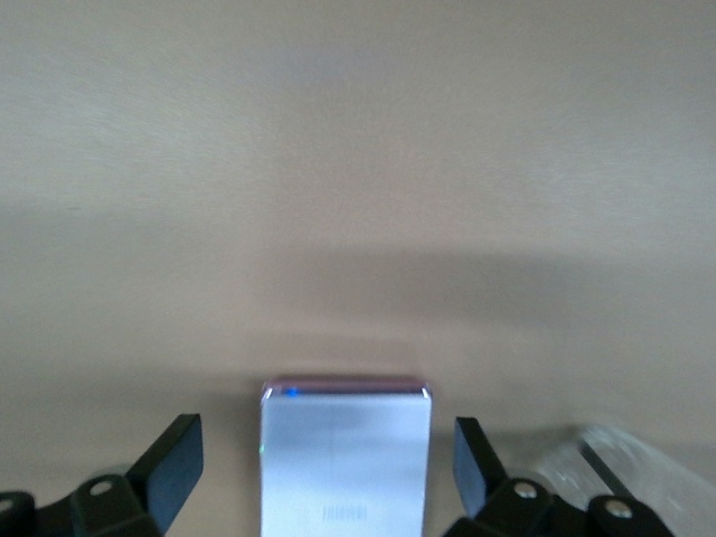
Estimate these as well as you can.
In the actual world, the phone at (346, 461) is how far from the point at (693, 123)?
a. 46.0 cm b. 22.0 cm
b
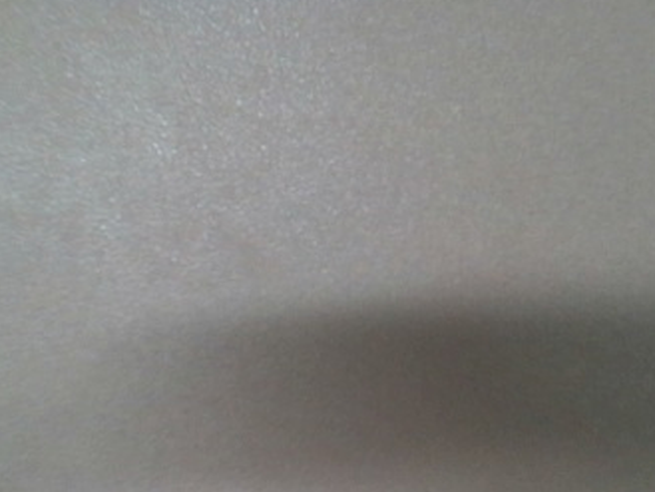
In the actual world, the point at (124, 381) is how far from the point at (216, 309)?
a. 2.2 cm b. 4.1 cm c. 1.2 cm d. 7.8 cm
a
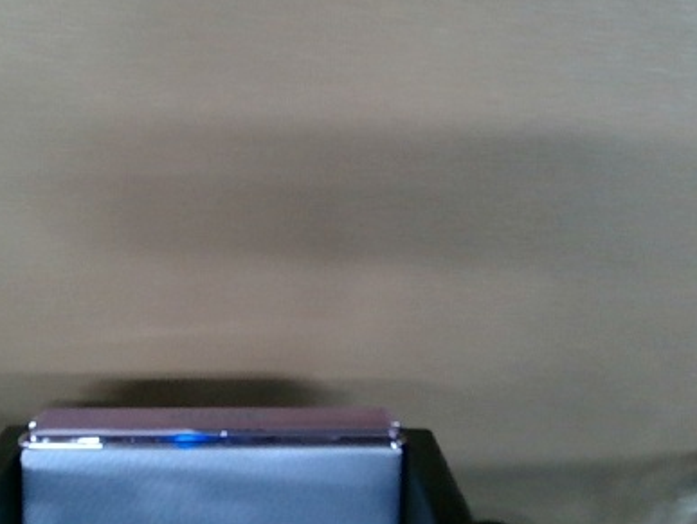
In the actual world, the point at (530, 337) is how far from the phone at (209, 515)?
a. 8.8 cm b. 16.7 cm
a
